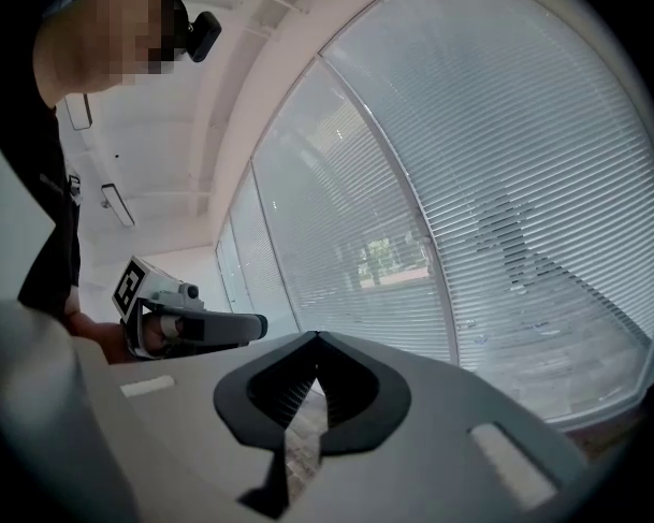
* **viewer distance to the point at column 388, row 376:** 56 mm.
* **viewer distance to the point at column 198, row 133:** 1424 mm.
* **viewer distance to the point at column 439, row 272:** 517 mm.
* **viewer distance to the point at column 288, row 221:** 1070 mm.
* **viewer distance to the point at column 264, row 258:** 1414 mm.
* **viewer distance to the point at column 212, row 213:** 2688 mm.
